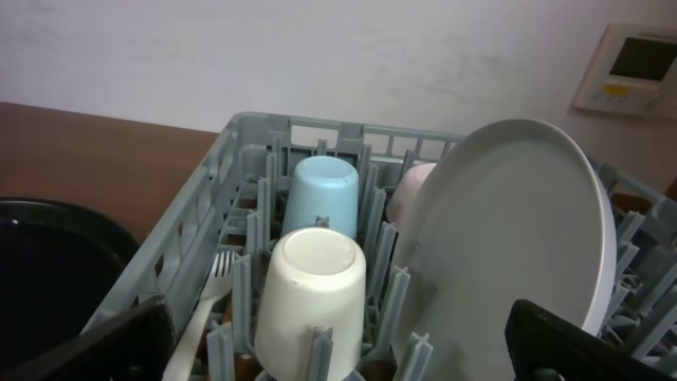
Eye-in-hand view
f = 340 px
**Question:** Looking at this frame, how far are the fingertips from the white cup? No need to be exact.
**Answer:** About 4 in from the white cup.

